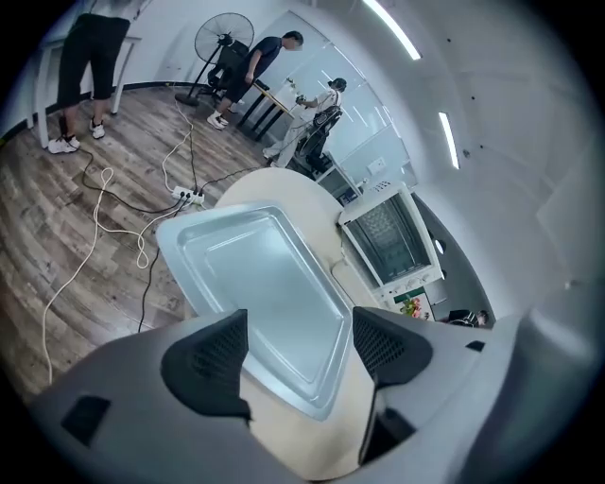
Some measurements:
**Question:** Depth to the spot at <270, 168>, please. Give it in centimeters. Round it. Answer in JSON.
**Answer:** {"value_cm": 37}

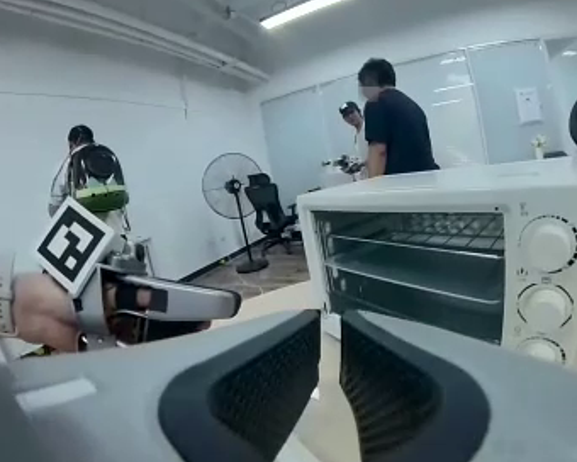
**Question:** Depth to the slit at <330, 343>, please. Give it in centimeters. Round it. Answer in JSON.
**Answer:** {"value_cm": 45}

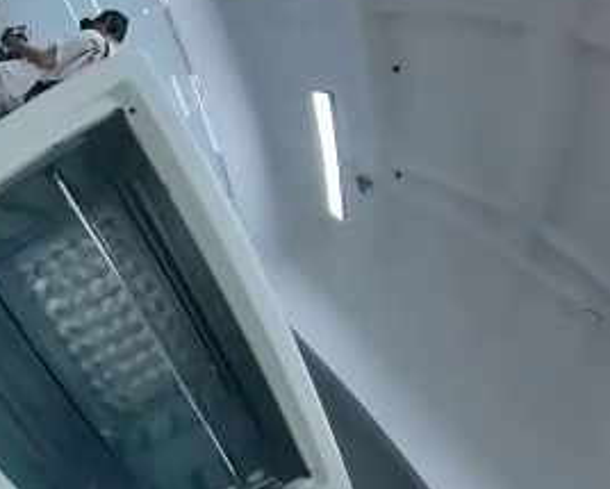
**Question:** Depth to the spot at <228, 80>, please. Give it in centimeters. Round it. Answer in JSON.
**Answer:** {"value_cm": 359}

